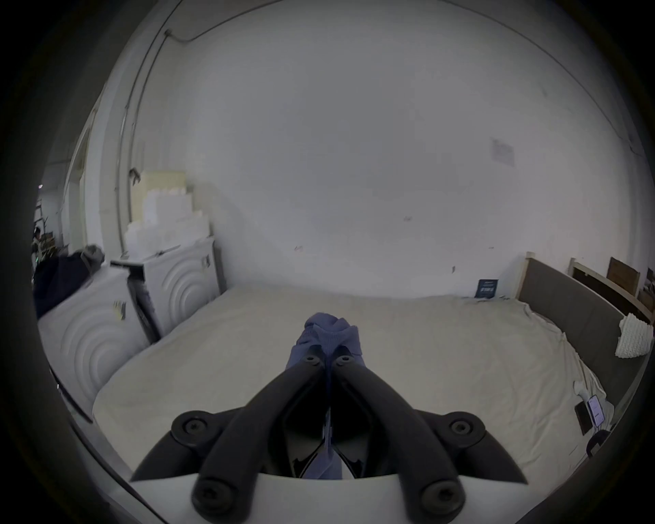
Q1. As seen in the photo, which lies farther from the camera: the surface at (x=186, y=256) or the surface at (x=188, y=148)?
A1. surface at (x=188, y=148)

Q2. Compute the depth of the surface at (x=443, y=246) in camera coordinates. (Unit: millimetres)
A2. 1026

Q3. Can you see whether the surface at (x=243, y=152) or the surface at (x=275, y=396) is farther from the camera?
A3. surface at (x=243, y=152)

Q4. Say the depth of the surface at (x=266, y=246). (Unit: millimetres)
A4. 1242

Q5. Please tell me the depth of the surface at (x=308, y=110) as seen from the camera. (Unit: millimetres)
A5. 930

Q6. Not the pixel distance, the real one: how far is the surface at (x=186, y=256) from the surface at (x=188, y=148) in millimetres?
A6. 986

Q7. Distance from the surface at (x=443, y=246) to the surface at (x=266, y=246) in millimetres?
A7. 1120

